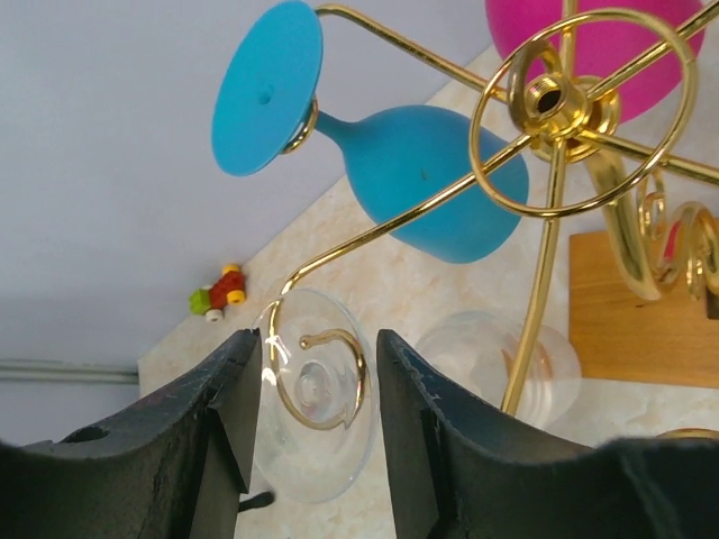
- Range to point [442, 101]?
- roughly 57.5 cm
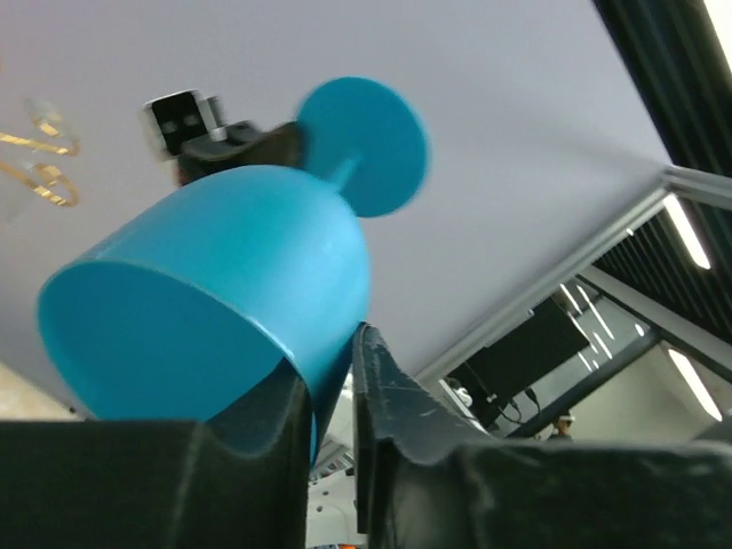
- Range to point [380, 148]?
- roughly 25.0 cm
